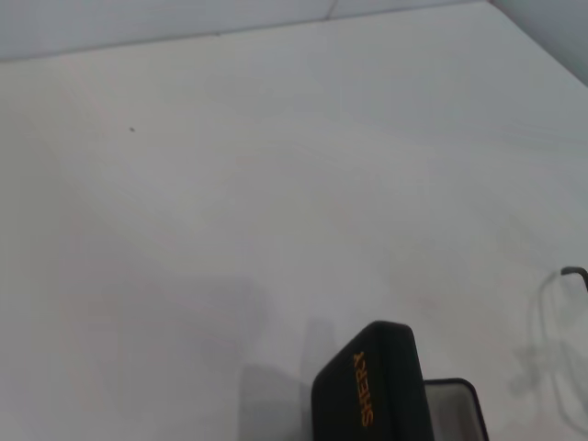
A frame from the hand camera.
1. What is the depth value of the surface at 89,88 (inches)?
13.7
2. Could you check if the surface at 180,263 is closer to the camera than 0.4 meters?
Yep.
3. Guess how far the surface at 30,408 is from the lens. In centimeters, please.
22.4
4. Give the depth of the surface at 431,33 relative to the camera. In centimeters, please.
62.9
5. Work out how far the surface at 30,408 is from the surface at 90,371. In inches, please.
1.1
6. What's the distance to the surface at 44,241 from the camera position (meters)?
0.272
